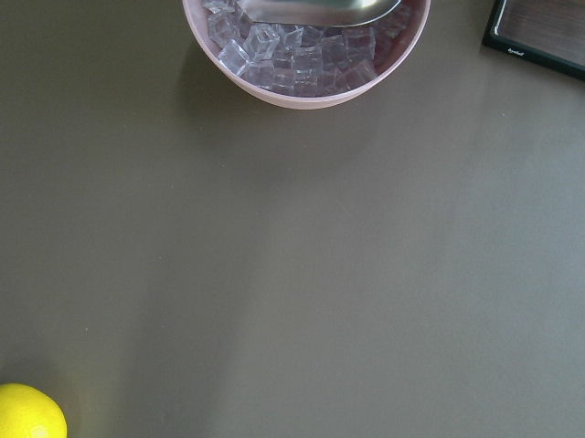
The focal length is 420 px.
distance camera the spot at pixel (x=231, y=386)
Measure in centimetres.
Answer:
Approximately 39.1 cm
Report the depth value at the spot at pixel (x=424, y=14). Measure in centimetres.
Answer:
Approximately 33.1 cm
From the camera, how far is the spot at pixel (x=391, y=362) (centimetres)?
Answer:
Approximately 39.6 cm
